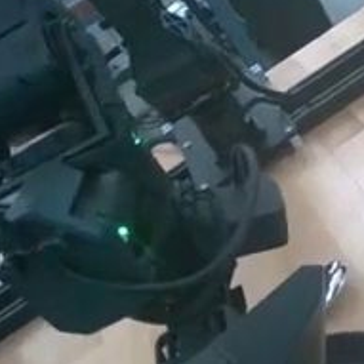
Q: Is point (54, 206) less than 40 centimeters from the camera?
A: Yes.
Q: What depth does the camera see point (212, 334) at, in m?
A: About 0.373 meters.
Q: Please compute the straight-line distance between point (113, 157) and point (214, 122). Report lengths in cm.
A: Roughly 31.3 centimeters.
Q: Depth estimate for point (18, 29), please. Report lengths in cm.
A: 35.9 centimeters, roughly.
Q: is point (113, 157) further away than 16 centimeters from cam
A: Yes.
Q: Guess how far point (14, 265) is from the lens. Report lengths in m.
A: 0.326 meters, roughly.
